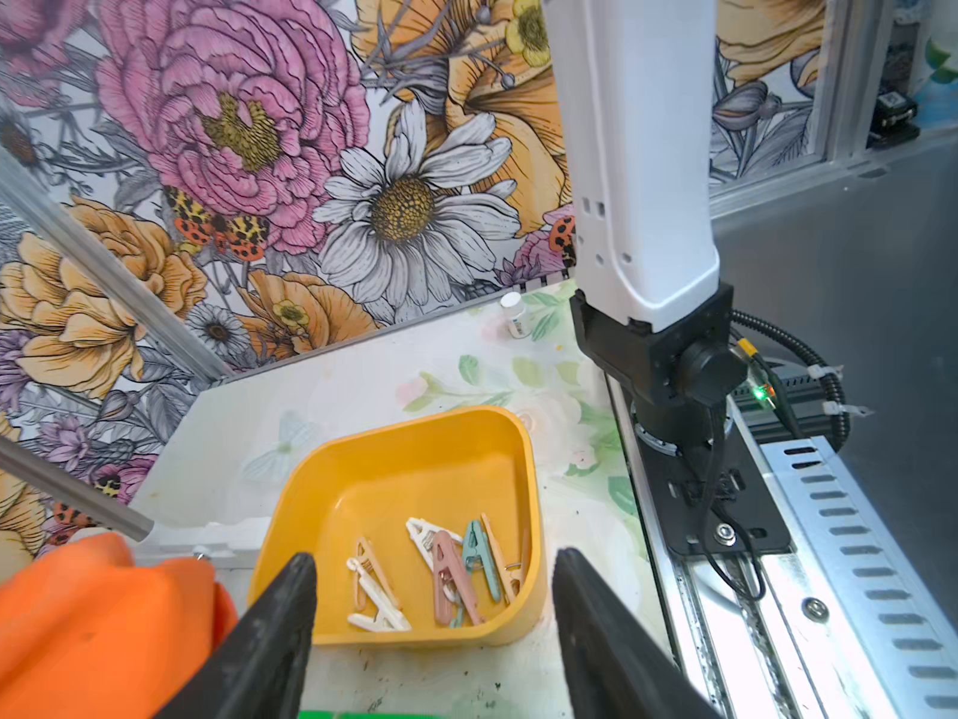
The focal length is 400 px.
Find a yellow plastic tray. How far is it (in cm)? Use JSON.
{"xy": [406, 448], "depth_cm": 39.9}
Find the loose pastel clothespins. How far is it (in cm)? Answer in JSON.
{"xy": [446, 579], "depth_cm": 32.0}
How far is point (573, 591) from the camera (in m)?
0.085
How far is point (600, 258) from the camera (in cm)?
20.4
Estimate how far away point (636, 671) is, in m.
0.062
